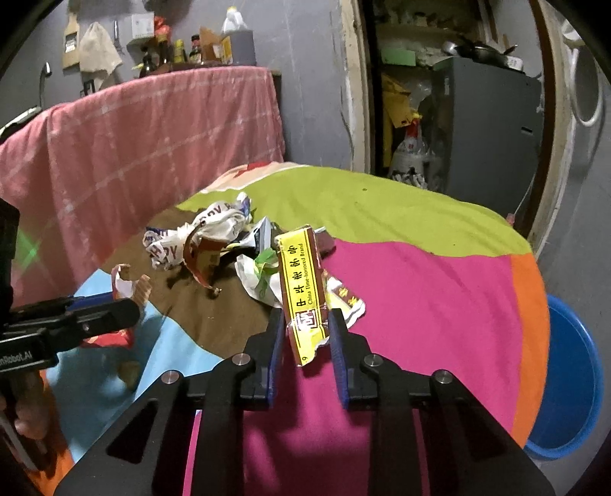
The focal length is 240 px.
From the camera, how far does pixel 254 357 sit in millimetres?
79

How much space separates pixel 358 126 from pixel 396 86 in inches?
38.07

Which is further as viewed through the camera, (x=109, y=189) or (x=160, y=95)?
(x=160, y=95)

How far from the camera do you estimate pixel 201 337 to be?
143mm

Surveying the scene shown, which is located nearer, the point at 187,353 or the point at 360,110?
the point at 187,353

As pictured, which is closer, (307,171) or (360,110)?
(307,171)

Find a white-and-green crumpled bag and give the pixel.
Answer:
[264, 278]

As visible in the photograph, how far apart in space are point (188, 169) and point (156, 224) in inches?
6.16

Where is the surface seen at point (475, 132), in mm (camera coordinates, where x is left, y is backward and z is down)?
(-717, -681, -506)

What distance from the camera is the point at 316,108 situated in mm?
607

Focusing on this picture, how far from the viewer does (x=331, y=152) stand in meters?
0.68

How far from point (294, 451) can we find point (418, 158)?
1.58 meters

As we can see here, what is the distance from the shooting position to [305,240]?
12.3 centimetres

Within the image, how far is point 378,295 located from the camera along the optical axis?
0.510 feet

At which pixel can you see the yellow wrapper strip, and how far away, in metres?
[301, 289], 0.117 metres

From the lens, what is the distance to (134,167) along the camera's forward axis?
0.28 meters

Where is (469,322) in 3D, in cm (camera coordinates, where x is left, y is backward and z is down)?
(-10.9, -12.1, 4.4)

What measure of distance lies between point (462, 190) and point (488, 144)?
0.26 m

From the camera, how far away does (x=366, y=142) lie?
2.123 feet

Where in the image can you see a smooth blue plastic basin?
[564,381]
